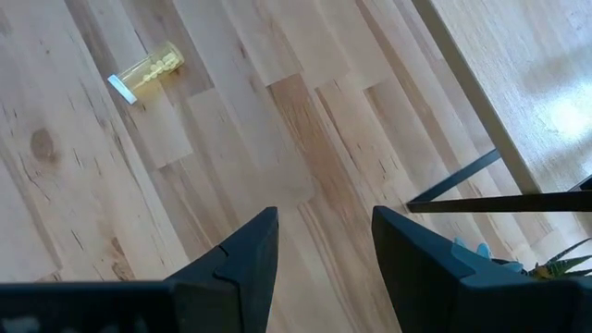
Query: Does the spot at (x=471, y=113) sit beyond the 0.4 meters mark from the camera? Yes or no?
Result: no
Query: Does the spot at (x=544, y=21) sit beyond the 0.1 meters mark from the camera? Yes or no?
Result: yes
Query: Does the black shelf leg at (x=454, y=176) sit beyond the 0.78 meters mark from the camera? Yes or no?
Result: no
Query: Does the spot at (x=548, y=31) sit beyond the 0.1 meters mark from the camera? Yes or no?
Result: yes
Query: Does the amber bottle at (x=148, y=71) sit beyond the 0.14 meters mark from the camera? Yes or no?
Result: yes
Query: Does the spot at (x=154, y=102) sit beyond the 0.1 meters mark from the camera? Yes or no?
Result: yes
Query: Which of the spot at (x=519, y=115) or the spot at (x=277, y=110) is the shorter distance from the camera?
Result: the spot at (x=519, y=115)
